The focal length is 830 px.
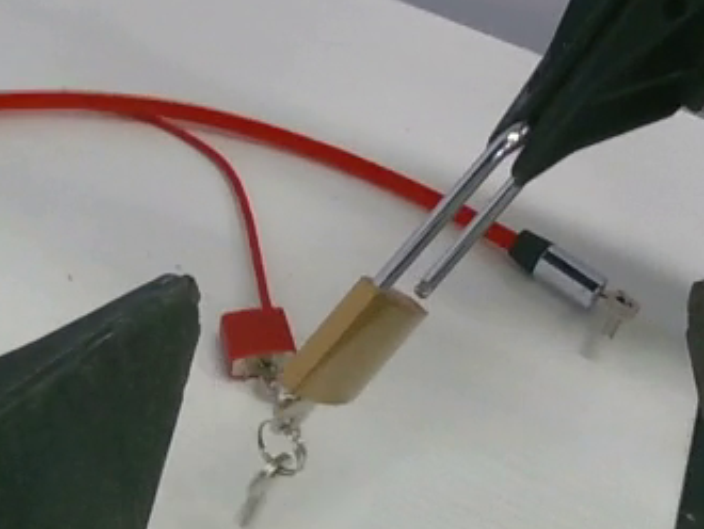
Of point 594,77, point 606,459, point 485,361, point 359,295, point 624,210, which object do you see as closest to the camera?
point 594,77

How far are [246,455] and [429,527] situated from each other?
0.091 m

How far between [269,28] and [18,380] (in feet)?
1.946

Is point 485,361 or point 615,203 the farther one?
point 615,203

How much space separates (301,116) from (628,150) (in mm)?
247

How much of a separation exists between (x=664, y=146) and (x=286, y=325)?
35.3cm

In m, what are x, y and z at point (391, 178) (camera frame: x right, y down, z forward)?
(0.026, -0.056, 0.540)

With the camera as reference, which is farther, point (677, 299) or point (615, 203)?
point (615, 203)

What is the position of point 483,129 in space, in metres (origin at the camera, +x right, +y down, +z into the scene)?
(0.098, -0.101, 0.605)

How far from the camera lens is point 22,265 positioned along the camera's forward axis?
0.467 meters

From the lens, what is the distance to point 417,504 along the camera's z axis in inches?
15.54

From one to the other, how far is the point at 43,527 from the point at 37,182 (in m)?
0.440

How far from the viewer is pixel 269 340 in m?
0.428

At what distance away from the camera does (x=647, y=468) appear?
42.0 cm

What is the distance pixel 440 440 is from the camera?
1.376 feet

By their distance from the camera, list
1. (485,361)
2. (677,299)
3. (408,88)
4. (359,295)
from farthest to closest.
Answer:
(408,88), (677,299), (485,361), (359,295)

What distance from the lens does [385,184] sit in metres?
0.542

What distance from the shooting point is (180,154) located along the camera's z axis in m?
0.543

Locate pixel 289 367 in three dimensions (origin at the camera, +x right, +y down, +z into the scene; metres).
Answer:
(-0.021, 0.036, 0.298)

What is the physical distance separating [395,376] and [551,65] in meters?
0.215

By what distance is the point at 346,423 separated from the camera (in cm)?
42.1

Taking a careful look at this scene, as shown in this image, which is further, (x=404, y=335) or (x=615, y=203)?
(x=615, y=203)

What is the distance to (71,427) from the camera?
10.8 centimetres
